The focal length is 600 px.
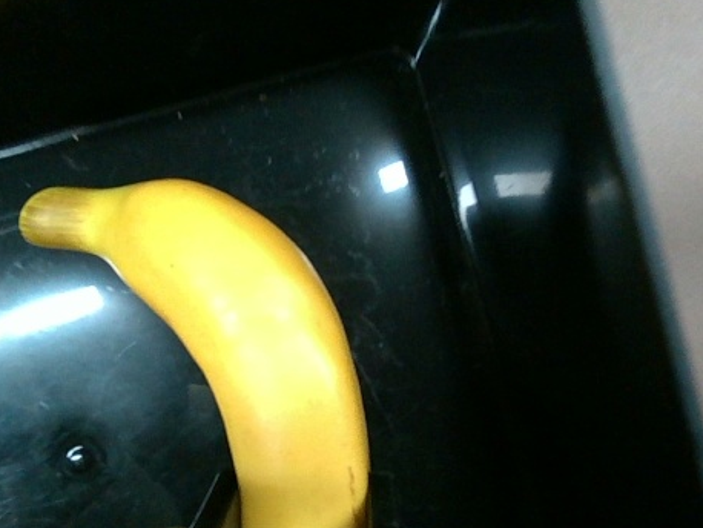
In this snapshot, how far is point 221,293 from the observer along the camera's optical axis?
14.4cm

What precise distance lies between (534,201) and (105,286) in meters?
0.14

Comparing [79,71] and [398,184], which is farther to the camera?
[398,184]

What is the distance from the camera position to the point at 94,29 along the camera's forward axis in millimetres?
154

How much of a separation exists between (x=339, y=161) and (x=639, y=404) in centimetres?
12.1

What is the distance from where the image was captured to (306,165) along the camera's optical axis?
20.7cm

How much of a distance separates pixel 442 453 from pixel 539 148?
4.31 inches

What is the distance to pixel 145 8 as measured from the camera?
15.1 centimetres

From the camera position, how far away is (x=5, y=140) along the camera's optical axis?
0.642 feet

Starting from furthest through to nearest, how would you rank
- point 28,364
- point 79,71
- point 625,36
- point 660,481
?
1. point 625,36
2. point 28,364
3. point 79,71
4. point 660,481

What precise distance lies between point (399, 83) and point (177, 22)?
0.262ft

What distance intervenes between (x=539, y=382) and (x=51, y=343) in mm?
162

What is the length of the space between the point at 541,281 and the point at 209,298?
0.09 metres

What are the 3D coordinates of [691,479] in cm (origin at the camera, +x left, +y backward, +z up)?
(-7.4, -12.6, -4.7)

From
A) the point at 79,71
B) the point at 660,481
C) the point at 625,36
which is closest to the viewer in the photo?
the point at 660,481

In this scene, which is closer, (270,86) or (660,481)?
(660,481)

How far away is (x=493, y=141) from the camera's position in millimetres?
177

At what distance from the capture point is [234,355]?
0.467ft

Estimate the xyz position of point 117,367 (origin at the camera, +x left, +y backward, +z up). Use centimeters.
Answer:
(8.0, -19.9, -3.5)

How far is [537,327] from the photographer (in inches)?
7.00

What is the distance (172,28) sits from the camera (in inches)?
6.46

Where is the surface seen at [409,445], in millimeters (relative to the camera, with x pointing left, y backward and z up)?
(-20, -204, -64)

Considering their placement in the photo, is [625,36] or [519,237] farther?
[625,36]
